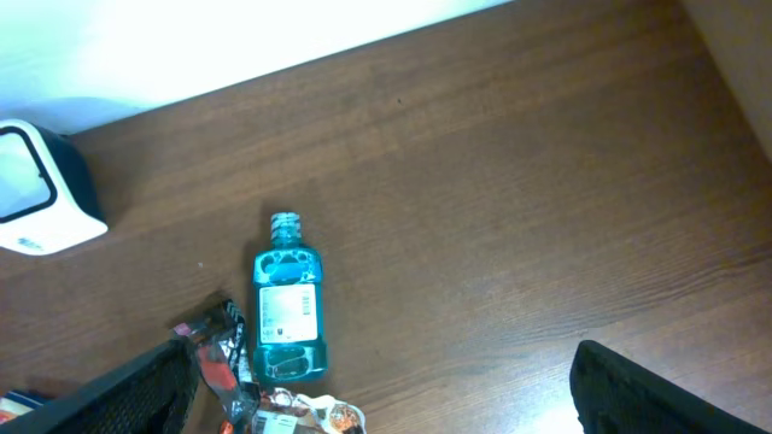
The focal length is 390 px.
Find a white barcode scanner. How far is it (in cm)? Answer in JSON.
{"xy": [52, 218], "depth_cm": 39.7}
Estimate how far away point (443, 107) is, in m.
0.489
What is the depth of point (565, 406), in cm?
42.1
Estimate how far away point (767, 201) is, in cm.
47.0
